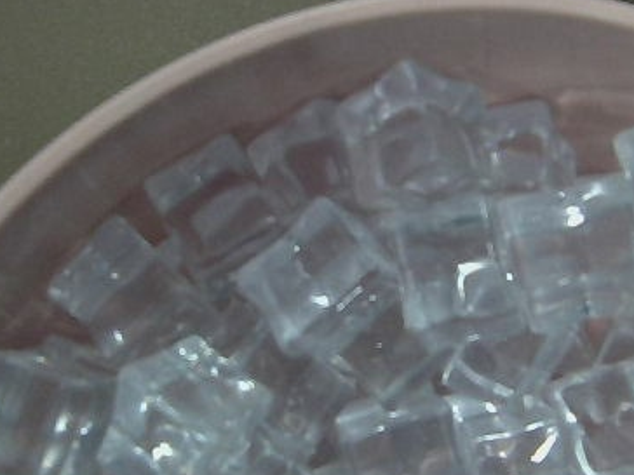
| the surface at (30, 286) to the surface at (312, 305) straight line | 5.3 centimeters |
| the surface at (312, 305) rearward offset from the surface at (629, 63) | 2.5 centimeters |
| estimated depth of the surface at (396, 420) | 17.0 centimeters |
| measured depth of the surface at (155, 352) | 15.6 centimeters |
| the surface at (30, 286) depth estimate | 14.0 centimeters |
| the surface at (307, 275) depth estimate | 15.9 centimeters |
| the surface at (575, 390) distance from lens | 17.4 centimeters |
